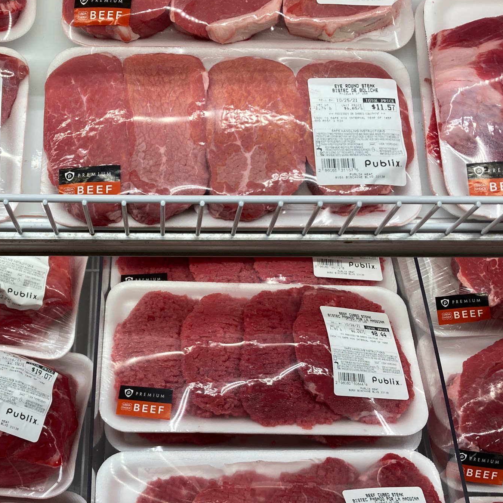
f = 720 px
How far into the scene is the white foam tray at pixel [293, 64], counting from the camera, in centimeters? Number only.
56.0
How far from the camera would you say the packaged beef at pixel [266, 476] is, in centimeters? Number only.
53.9
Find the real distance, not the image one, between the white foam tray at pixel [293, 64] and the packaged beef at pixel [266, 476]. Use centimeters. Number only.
31.6
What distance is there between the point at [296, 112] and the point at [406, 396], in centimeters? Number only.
23.5
